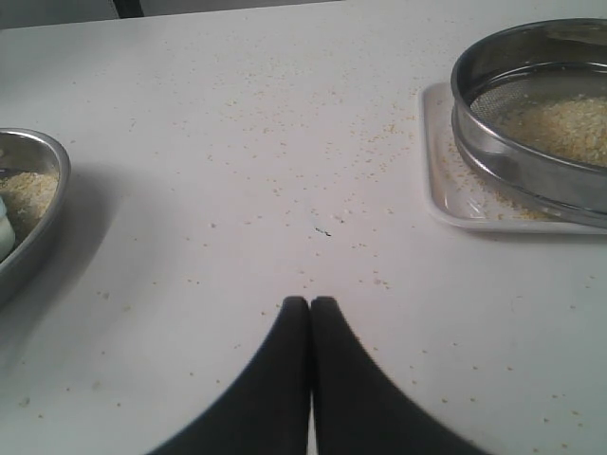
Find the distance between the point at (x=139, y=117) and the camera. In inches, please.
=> approx. 18.9 inches
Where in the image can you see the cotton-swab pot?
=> I can't find the cotton-swab pot in this picture.
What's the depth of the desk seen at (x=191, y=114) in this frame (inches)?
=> approx. 18.6 inches
